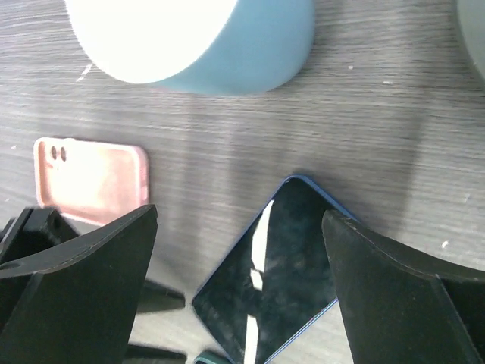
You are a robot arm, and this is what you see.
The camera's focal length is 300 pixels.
The straight-line distance between the gripper tips and the phone @ [270, 288] is 76 mm.
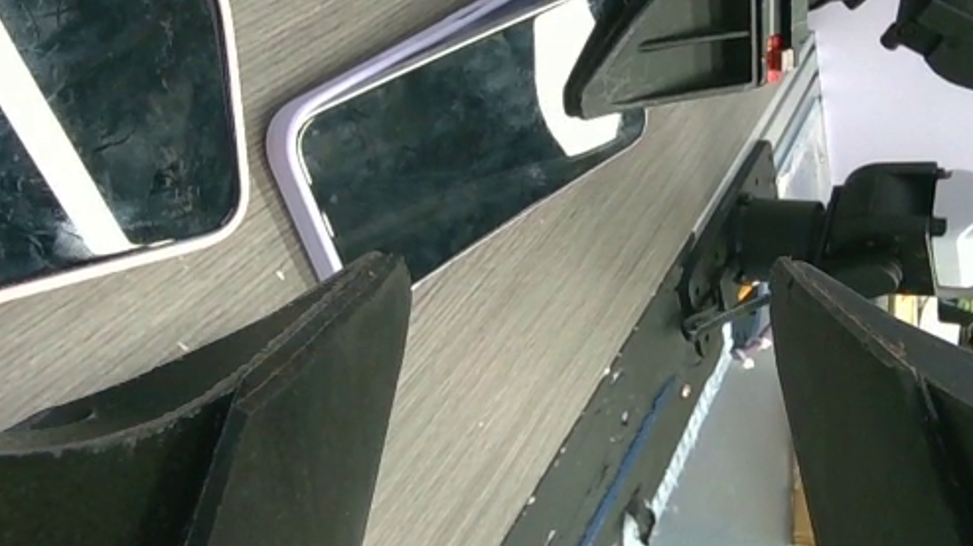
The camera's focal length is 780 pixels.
The straight-line distance between the gripper tips and the phone @ [109, 138] is 117 mm.
